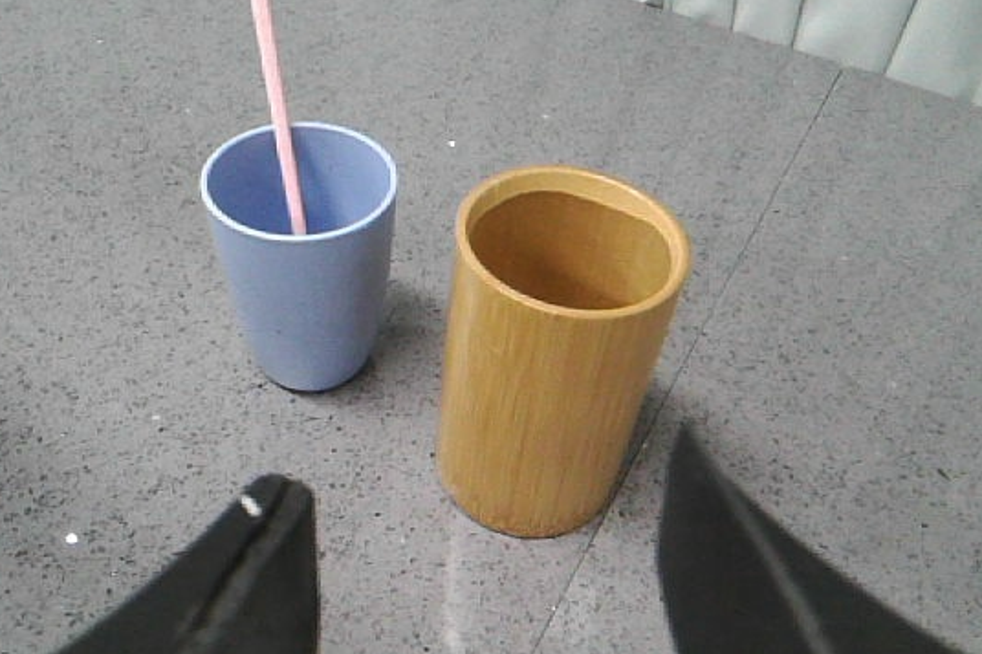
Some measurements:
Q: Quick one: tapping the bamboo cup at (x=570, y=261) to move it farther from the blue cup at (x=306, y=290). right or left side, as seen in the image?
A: left
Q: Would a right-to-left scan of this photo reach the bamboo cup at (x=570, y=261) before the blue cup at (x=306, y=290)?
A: yes
